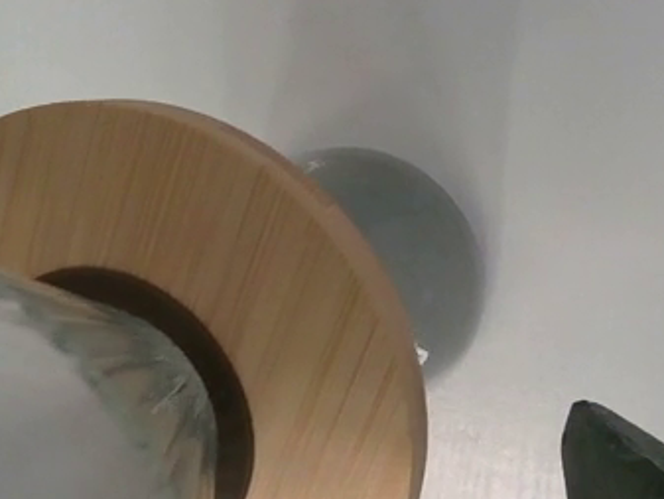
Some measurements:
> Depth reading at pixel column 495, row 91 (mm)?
About 266 millimeters.
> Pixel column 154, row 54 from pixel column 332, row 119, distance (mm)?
About 69 millimeters.
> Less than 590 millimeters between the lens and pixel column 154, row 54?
Yep.
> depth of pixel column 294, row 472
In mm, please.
About 151 millimeters.
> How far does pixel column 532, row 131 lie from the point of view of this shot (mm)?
About 263 millimeters.
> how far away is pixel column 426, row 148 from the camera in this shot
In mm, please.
About 276 millimeters.
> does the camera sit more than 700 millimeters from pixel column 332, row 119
Nope.
